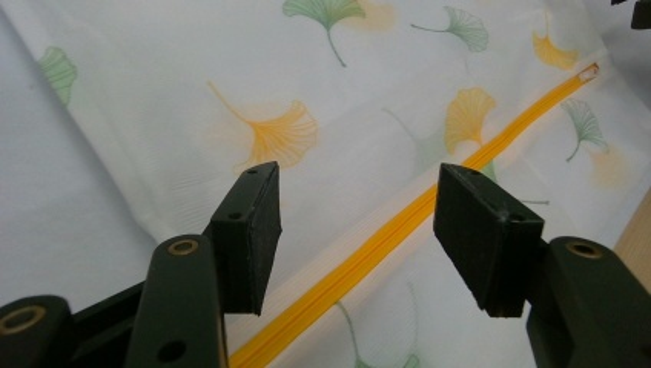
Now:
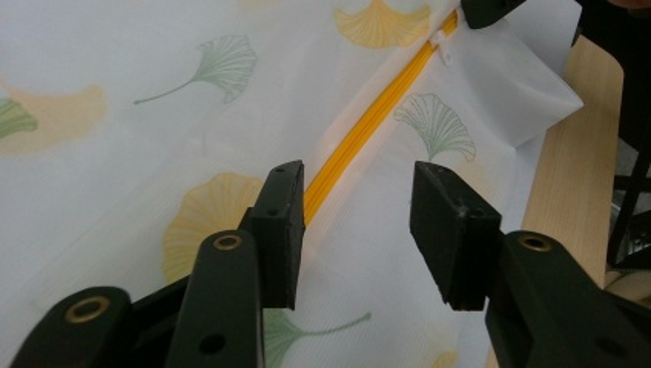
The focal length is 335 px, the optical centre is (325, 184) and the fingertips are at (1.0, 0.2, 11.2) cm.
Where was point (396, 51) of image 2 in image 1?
[558, 70]
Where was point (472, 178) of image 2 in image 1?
[604, 169]
